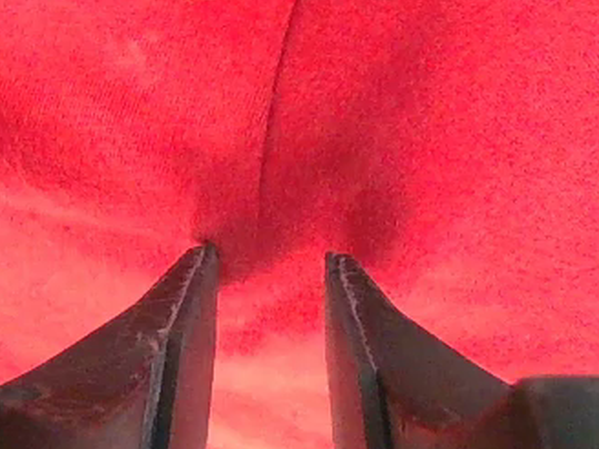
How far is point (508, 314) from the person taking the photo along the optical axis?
6.52 inches

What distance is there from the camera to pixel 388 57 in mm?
130

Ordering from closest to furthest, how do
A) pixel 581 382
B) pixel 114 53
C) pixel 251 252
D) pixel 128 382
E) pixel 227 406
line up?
pixel 581 382, pixel 128 382, pixel 114 53, pixel 251 252, pixel 227 406

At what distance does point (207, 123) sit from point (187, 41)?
1.7 centimetres

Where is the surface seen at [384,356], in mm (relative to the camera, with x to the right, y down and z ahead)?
(10, 16, 90)

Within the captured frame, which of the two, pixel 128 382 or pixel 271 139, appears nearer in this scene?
pixel 128 382

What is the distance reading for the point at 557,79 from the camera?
0.133 m

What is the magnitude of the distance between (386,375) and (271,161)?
68 mm

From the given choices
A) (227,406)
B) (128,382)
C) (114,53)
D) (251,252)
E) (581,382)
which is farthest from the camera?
(227,406)

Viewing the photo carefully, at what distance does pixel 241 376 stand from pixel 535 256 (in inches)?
2.95

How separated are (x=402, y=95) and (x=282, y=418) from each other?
0.094m

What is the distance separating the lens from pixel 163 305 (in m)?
0.109

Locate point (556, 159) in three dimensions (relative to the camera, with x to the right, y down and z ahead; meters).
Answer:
(0.051, -0.013, 0.142)

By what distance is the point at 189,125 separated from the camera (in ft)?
0.451

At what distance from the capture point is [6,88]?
133mm

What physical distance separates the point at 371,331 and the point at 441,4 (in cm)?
6.1

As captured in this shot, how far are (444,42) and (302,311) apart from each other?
69 mm

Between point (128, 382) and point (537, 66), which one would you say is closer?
point (128, 382)

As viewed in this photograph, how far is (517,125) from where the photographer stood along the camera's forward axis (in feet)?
0.451

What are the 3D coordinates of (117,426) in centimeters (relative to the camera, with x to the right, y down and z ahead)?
(-1.6, 1.7, 6.2)

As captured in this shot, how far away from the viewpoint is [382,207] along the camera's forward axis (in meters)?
0.147

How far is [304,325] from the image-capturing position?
6.57 inches

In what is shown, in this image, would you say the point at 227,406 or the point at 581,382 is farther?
the point at 227,406
